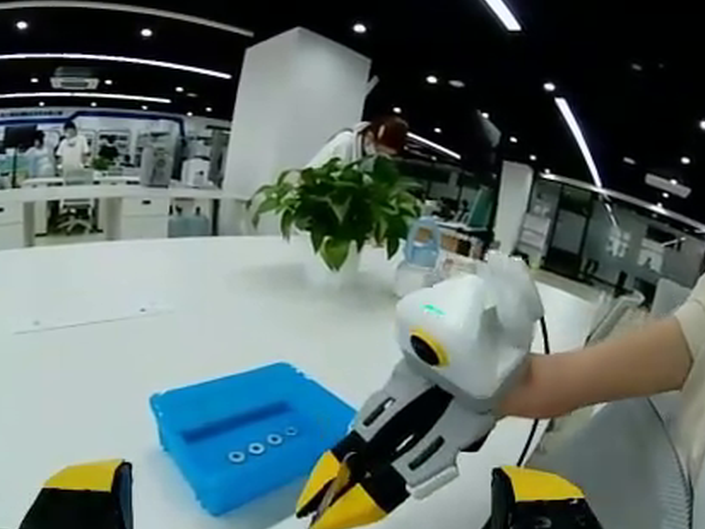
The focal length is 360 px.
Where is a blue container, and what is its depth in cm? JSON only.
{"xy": [248, 432], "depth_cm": 35.5}
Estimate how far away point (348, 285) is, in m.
0.933
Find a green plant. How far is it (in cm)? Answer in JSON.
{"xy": [348, 204], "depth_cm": 73.3}
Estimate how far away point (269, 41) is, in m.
2.887
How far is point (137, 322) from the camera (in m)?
0.543
